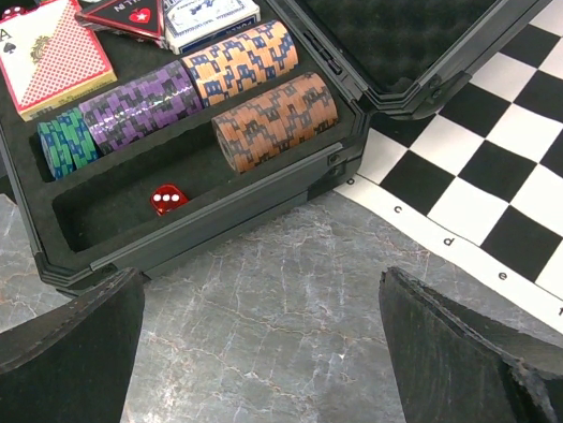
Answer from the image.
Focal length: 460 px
Measured from the camera, point column 312, row 304 is 287 mm away.
The Euclidean distance from point column 397, row 32 to point column 505, row 195 measures 125 mm.
The straight-line distance between point column 355, row 208 and point column 373, row 376 is 107 mm.
From where the picture was taken, point column 505, row 195 is about 303 mm away.
Between point column 355, row 208 and point column 80, row 148, the one that comes first in depth is point column 80, row 148.
From the lens, point column 397, row 32 is about 294 mm away.
